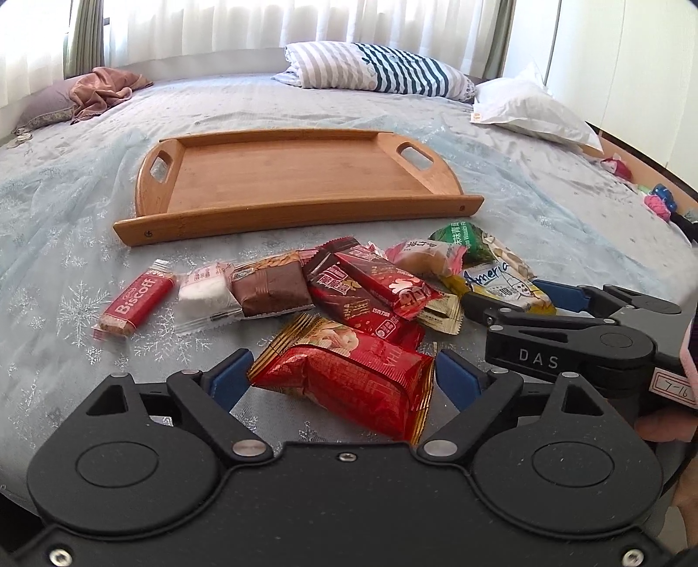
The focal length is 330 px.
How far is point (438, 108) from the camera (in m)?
1.074
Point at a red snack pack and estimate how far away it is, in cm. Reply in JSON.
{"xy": [360, 377], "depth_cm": 13.6}
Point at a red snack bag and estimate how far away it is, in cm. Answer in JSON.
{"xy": [129, 309], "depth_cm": 17.4}
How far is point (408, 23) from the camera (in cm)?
139.6
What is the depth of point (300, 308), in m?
0.191
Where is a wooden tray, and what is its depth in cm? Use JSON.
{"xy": [253, 180], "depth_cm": 34.7}
